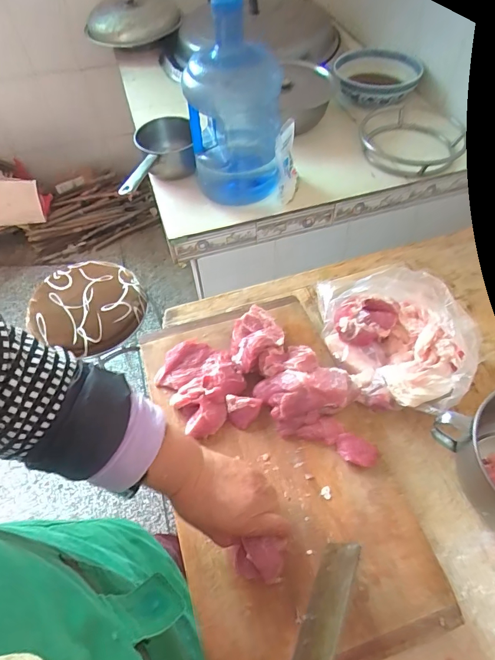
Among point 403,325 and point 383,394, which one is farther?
point 403,325

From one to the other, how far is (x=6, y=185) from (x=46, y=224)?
8.29 inches

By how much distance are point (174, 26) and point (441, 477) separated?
63.67 inches

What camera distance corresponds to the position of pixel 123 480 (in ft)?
1.161

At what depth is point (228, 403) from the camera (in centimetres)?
51.2

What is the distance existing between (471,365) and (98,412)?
0.437 meters

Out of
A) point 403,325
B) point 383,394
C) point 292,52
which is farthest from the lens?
point 292,52

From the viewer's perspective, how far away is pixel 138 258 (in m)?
1.832

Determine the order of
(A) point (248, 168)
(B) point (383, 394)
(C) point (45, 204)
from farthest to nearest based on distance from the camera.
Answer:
(C) point (45, 204) → (A) point (248, 168) → (B) point (383, 394)

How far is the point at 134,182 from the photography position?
0.914 meters

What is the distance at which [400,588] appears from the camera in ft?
1.337

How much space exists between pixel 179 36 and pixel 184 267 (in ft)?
2.655

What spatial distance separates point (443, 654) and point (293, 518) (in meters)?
0.188

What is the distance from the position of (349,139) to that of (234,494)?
3.312 feet

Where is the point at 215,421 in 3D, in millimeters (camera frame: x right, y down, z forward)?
(-38, 109, 501)

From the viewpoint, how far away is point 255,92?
2.679ft

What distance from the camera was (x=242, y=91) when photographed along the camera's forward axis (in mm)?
817

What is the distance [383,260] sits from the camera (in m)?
0.709

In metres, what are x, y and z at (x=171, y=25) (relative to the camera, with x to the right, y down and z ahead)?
(-0.261, -1.047, 1.443)

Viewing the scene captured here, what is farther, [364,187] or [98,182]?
[98,182]

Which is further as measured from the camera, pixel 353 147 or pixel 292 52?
pixel 292 52

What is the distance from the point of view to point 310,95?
1.112 m

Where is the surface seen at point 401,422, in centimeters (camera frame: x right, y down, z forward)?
(20.0, 12.0, 54.7)
